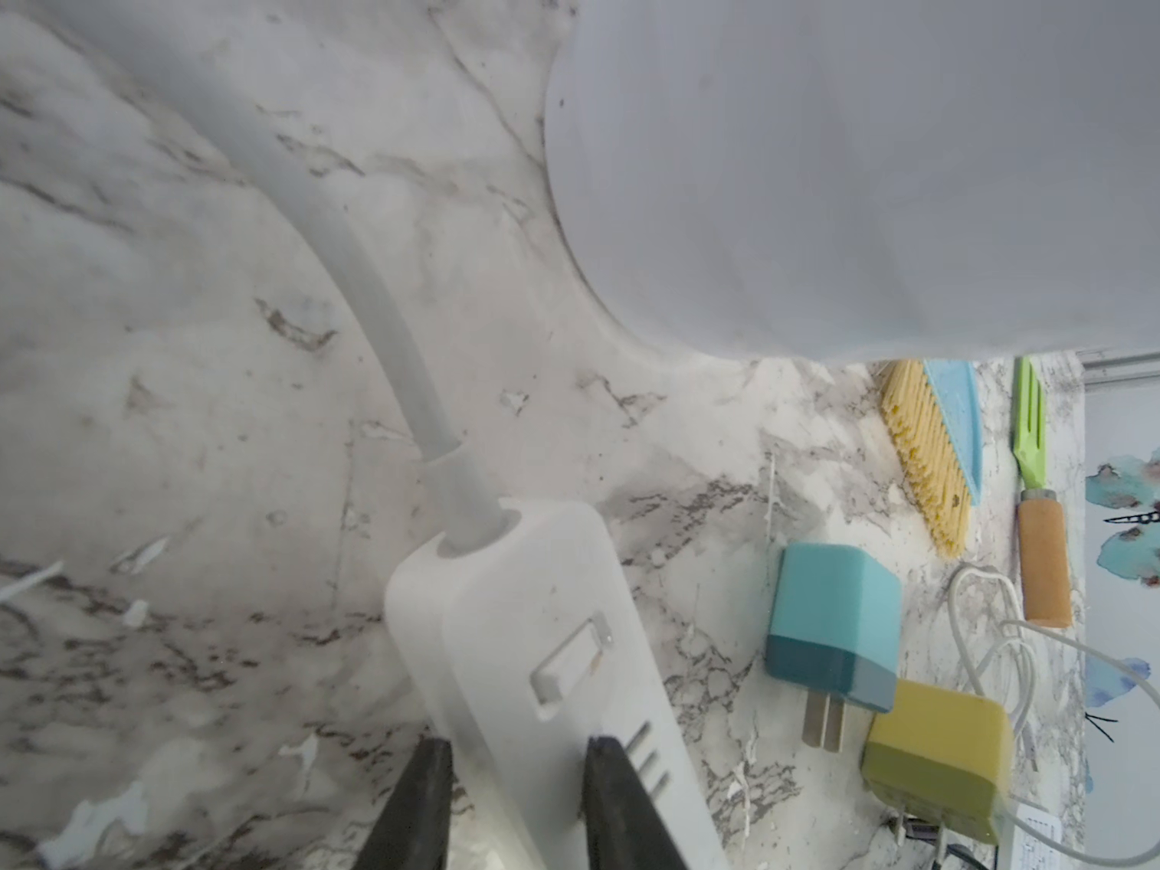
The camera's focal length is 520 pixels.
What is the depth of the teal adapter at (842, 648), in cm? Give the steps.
Actual size ≈ 4.2 cm
Edges: (766, 643), (899, 652)
Size in the image = √((899 - 766)² + (652 - 643)²) = 133 px
Distance = focal length × actual size / size in the image = 520 × 4.2 / 133 = 16.4 cm
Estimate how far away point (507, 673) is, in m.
0.081
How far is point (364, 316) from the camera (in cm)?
9.9
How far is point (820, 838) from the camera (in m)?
0.195
